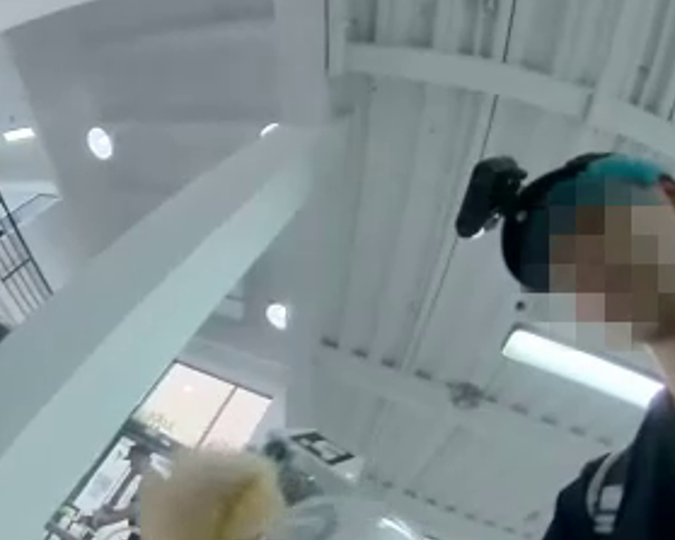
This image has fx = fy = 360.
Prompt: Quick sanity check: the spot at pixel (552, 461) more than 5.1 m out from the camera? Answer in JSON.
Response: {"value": false}

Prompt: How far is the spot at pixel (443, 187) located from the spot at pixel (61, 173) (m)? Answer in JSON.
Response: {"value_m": 5.22}

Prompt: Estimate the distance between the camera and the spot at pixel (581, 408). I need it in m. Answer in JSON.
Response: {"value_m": 2.24}

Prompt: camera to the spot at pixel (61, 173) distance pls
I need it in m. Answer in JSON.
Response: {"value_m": 4.44}

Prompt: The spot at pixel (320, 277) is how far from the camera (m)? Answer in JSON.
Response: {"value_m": 2.18}

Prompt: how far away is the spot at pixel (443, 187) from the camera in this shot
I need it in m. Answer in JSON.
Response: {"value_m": 1.83}

